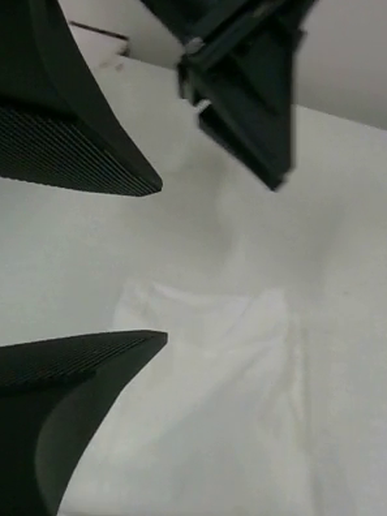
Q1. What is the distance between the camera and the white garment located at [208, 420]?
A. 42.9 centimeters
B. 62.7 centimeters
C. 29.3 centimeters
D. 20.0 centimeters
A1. C

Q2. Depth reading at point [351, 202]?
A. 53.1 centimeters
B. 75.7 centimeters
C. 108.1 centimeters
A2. A

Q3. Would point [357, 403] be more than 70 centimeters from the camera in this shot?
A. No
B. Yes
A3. A

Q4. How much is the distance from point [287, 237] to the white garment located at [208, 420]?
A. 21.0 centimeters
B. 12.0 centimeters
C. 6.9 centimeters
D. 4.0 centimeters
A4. A

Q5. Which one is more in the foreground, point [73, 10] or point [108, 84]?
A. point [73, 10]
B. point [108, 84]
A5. B

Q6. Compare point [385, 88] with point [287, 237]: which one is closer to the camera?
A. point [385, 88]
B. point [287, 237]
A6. B

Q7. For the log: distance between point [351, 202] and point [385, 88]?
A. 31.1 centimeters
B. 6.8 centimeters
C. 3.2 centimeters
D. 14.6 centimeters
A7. A

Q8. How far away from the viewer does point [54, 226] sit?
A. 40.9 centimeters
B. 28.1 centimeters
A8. A

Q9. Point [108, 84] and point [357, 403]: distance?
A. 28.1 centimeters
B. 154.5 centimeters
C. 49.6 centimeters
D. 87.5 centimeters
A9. C

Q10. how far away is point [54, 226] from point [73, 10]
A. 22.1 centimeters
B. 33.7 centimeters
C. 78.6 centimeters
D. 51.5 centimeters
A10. D

